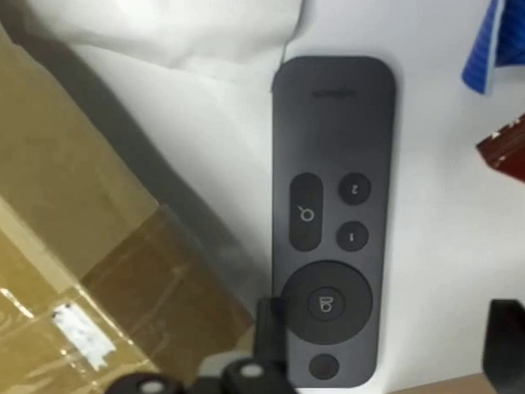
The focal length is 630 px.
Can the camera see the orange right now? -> no
Does the photo show a remote? -> yes
Point to the taped cardboard box, then give the depth in metres. -> (0,161), 0.178 m
